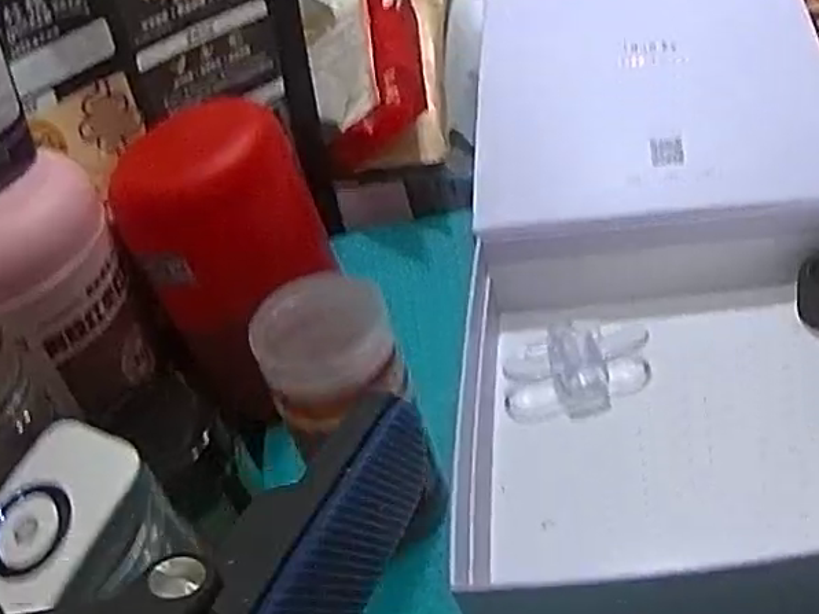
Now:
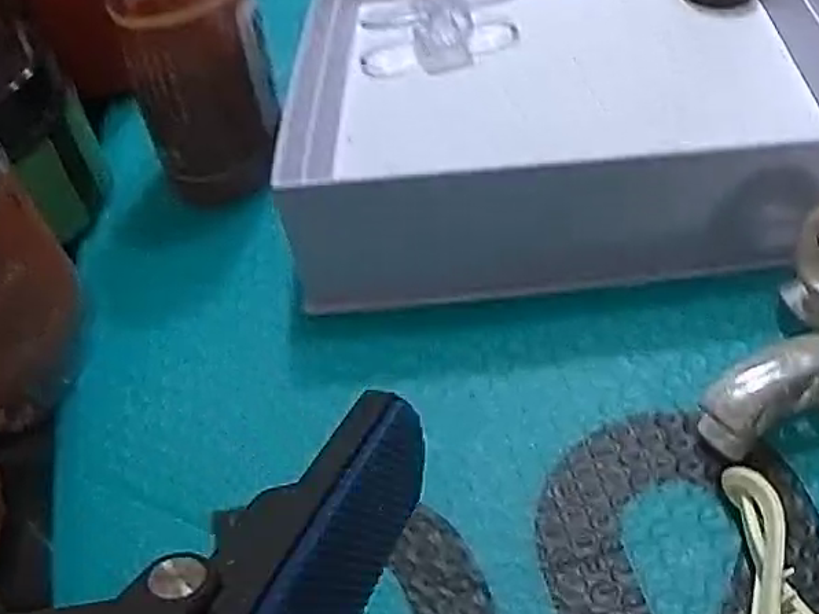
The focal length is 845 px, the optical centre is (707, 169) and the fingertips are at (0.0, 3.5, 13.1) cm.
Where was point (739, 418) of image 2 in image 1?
out of view
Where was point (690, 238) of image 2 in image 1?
[812, 600]
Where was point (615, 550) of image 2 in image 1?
out of view
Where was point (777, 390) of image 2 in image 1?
out of view
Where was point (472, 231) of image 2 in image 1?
out of view
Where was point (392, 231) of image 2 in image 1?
[550, 610]
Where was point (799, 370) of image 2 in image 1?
out of view
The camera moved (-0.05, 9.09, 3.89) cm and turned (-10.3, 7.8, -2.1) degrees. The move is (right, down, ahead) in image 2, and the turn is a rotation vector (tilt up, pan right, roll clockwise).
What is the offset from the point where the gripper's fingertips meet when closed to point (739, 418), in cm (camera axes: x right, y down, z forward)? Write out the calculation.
Same point in image 1: out of view, so can't triangulate
Depth ~ 22.8 cm
Right of the camera ~ 0.9 cm
Down from the camera ~ 6.9 cm
Offset = (right, down, depth) - fingertips = (0.9, 6.9, 22.8) - (0.0, 3.5, 13.1) = (0.9, 3.4, 9.7) cm
Between the fingers? no
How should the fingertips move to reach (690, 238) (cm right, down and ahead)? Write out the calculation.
Same point in image 1: (812, 600)
Lens distortion: too large to triangulate
Depth ~ 28.8 cm
Right of the camera = (x - centre x) * depth / focal length = (690 - 707) * 28.8 / 845 = -0.6 cm
Down from the camera = (y - centre y) * depth / focal length = (238 - 169) * 28.8 / 845 = 2.4 cm
Offset = (right, down, depth) - fingertips = (-0.6, 2.4, 28.8) - (0.0, 3.5, 13.1) = (-0.6, -1.1, 15.7) cm
Between the fingers? no
